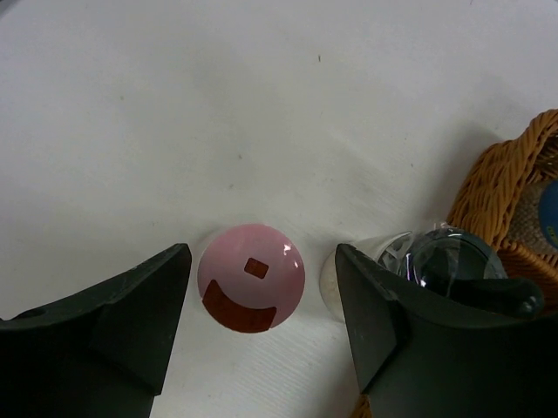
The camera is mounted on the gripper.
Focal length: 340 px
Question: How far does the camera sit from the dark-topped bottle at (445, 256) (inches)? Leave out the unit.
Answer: 6.2

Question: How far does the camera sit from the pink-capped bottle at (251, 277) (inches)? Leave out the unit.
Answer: 5.6

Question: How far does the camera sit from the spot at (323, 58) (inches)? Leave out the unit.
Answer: 11.4

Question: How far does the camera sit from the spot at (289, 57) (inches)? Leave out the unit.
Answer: 11.2

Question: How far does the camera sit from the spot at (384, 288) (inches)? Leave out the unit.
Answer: 3.6

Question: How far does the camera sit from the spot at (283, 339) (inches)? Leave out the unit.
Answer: 9.8

